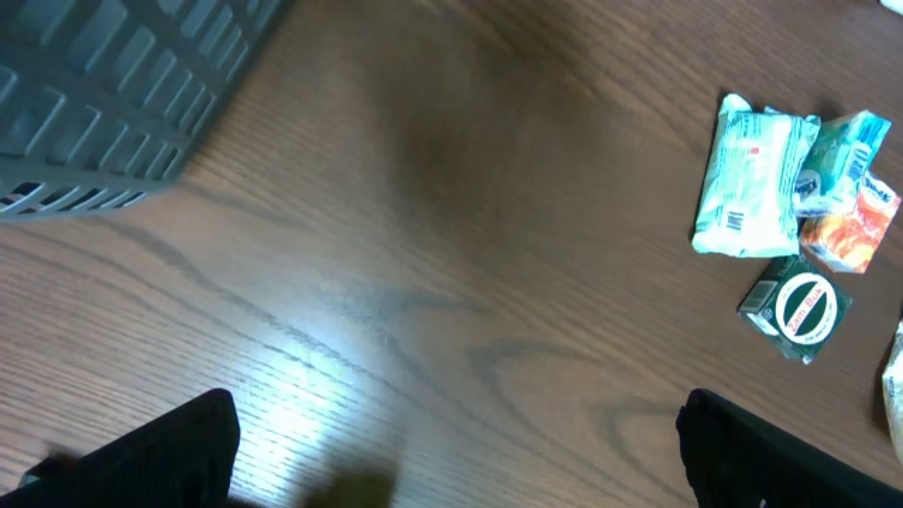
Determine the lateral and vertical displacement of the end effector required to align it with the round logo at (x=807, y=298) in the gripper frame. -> Right 27.7 cm / down 11.5 cm.
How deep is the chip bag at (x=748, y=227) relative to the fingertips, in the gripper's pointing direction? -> Roughly 24.8 cm.
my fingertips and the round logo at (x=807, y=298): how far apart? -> roughly 38.2 cm
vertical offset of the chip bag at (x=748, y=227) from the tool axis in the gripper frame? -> Down 6.1 cm.
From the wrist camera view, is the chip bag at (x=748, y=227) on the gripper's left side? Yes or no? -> No
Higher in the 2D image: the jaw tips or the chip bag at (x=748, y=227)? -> The chip bag at (x=748, y=227).
